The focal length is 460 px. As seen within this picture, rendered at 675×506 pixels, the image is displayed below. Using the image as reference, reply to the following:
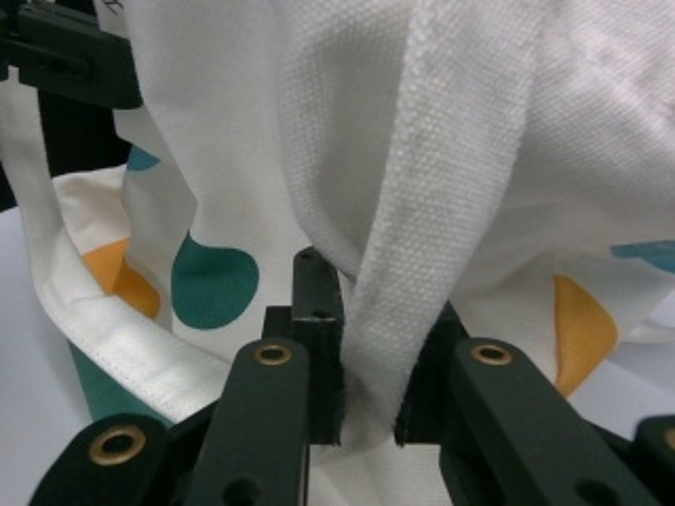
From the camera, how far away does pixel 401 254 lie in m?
0.071

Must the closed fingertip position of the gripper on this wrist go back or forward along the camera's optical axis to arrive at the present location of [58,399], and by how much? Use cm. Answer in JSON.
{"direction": "forward", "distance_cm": 11.2}

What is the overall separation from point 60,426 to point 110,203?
146 mm

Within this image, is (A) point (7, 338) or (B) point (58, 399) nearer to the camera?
(B) point (58, 399)

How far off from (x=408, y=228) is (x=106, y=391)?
21.2 centimetres

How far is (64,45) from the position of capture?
0.491ft

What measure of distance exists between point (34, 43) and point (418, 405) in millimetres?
165

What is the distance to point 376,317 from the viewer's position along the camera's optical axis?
0.074 m

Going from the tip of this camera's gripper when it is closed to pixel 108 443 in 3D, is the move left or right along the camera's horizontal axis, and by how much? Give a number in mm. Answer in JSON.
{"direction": "left", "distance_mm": 29}

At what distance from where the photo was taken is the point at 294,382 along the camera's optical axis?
0.201ft

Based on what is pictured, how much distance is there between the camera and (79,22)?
0.154 m

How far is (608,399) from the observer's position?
231mm

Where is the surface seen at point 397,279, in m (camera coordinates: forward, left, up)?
(0.072, -0.009, -0.004)

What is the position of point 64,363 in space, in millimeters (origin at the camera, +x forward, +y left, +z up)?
(239, 148, -60)

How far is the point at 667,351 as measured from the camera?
252 millimetres

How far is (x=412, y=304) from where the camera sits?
0.242ft

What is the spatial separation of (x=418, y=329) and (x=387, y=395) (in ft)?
0.047

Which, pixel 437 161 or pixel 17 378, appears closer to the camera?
pixel 437 161

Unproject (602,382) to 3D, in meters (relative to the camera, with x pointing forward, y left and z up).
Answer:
(0.238, -0.133, -0.066)

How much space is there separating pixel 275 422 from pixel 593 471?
0.115ft

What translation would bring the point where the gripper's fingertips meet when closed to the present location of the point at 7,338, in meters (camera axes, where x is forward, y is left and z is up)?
(0.137, 0.191, -0.042)

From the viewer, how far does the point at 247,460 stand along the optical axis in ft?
0.158

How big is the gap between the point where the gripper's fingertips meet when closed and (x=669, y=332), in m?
0.230

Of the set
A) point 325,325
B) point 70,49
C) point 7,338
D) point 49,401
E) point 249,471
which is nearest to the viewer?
point 249,471

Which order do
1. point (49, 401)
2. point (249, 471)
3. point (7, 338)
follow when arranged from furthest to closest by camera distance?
point (7, 338)
point (49, 401)
point (249, 471)

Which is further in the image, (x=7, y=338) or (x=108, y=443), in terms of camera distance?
(x=7, y=338)

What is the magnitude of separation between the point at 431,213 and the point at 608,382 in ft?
0.724
